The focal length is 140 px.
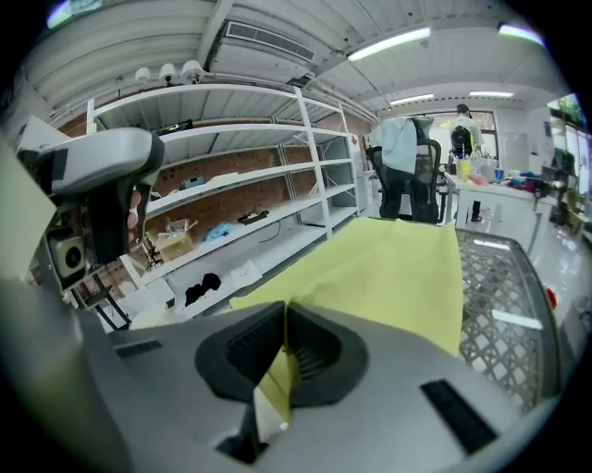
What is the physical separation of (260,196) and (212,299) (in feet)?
4.52

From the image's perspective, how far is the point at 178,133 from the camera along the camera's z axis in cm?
65.5

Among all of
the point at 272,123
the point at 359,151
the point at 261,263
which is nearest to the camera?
the point at 261,263

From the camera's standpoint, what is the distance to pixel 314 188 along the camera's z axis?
1.71 m

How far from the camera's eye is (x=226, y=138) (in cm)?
104.7

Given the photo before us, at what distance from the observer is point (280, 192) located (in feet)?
6.66

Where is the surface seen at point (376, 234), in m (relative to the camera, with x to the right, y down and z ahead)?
(0.300, -0.007, 0.433)

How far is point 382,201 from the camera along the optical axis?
3.506 ft

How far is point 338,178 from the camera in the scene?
2.42 meters

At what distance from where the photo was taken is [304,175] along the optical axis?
2.24m

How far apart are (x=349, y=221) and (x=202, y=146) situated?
2.27 metres

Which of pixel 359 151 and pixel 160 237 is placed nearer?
pixel 160 237

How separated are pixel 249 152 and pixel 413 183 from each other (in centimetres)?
179.5

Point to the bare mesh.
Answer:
(504, 305)

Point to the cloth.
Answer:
(397, 268)

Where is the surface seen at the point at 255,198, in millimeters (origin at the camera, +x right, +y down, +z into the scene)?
(-437, -510, 1799)

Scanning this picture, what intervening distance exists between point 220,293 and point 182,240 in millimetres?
542

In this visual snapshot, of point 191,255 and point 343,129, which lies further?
point 343,129

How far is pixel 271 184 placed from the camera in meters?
1.92
